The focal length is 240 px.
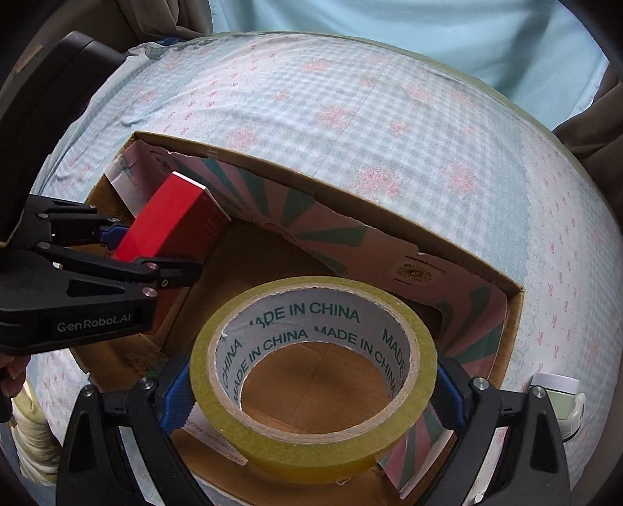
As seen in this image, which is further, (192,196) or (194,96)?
(194,96)

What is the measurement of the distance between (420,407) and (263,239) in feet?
0.58

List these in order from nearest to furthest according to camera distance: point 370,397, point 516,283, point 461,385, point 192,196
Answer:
point 461,385 < point 516,283 < point 192,196 < point 370,397

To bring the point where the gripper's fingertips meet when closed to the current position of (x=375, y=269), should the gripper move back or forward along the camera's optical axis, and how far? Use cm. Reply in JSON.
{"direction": "forward", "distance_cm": 2.2}

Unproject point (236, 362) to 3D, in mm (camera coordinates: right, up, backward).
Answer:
(-36, -47, -104)

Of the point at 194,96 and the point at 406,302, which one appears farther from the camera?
the point at 194,96

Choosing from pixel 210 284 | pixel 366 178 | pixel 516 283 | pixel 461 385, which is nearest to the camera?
pixel 461 385

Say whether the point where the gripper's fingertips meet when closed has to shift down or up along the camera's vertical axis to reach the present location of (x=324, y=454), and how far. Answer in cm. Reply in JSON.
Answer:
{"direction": "down", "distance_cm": 1.6}

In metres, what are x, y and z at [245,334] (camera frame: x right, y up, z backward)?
(-0.032, -0.033, -0.110)

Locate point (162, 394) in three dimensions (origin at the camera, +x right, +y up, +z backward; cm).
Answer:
(-5.4, -4.7, -6.4)

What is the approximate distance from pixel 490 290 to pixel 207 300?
21.4 centimetres

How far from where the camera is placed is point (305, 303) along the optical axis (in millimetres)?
120

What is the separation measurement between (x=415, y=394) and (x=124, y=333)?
10.9 centimetres

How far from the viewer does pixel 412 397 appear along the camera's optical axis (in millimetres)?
67

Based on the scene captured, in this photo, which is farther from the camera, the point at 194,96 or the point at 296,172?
the point at 194,96

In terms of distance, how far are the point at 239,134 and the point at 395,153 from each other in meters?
0.19

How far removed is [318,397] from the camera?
17.3 centimetres

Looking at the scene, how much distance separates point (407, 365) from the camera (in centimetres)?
8.3

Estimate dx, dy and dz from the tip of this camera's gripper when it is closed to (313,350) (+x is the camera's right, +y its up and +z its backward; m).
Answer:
(0.000, -0.031, -0.054)

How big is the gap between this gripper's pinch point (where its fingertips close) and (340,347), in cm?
6.5

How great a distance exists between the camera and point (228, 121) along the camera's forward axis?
10.33 inches

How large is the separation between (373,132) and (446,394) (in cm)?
26.7

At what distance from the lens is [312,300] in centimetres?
12.0

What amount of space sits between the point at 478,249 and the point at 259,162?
0.700 feet

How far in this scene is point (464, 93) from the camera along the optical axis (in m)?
0.26

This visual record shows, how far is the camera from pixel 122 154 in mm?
141

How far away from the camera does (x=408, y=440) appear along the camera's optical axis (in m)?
0.12
